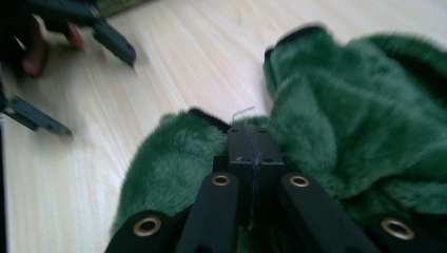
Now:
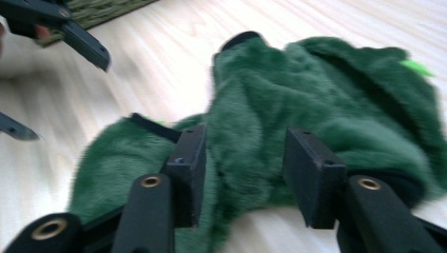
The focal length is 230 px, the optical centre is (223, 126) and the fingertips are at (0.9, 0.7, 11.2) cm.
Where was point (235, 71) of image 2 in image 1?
[299, 69]
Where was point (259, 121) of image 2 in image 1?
[332, 128]
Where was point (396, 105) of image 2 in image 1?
out of view
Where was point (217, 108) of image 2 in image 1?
[284, 109]
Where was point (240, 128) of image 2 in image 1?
[313, 134]
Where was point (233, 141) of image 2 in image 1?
[305, 150]
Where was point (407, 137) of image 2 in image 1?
out of view
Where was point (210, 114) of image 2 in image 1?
[276, 116]
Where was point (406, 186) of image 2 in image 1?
out of view
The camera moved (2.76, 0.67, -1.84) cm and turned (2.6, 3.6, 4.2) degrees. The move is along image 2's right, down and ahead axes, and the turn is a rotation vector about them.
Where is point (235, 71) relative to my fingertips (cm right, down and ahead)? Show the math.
Same point in image 1: (299, 69)
Lens distortion: small
Corrected for the turn = (299, 69) rotated by (-2.6, -3.6, -4.2) degrees = (279, 76)
Shift in x = 279 - 235 = 44 px
Pixels from centre = 279 - 223 = 56 px
Depth = (focal length * move right - pixels from centre * move ahead) / shift = (230 * 2.76 - 56 * (-1.84)) / 44 = (634.8 - (-103.04)) / 44 = 737.84 / 44 = 16.8 cm
Right of the camera = (x - centre x) * depth / focal length = (235 - 223) * 16.8 / 230 = 0.9 cm
Down from the camera = (y - centre y) * depth / focal length = (71 - 126) * 16.8 / 230 = -4.0 cm
From the fingertips = (right, down, depth) - fingertips = (0.9, -4.0, 16.8) - (0.9, 0.7, 11.2) = (0.0, -4.7, 5.6) cm
If I closed now, would that point be between the fingertips? no
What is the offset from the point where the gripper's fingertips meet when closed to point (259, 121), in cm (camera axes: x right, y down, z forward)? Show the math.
Same point in image 1: (332, 128)
Lens distortion: small
Corrected for the turn = (332, 128) rotated by (-2.6, -3.6, -4.2) degrees = (315, 131)
Shift in x = 315 - 259 = 56 px
Pixels from centre = 315 - 223 = 92 px
Depth = (focal length * move right - pixels from centre * move ahead) / shift = (230 * 2.76 - 92 * (-1.84)) / 56 = (634.8 - (-169.28)) / 56 = 804.08 / 56 = 14.4 cm
Right of the camera = (x - centre x) * depth / focal length = (259 - 223) * 14.4 / 230 = 2.3 cm
Down from the camera = (y - centre y) * depth / focal length = (121 - 126) * 14.4 / 230 = -0.3 cm
From the fingertips = (right, down, depth) - fingertips = (2.3, -0.3, 14.4) - (0.9, 0.7, 11.2) = (1.4, -1.0, 3.2) cm
If I closed now, would that point be between the fingertips? no
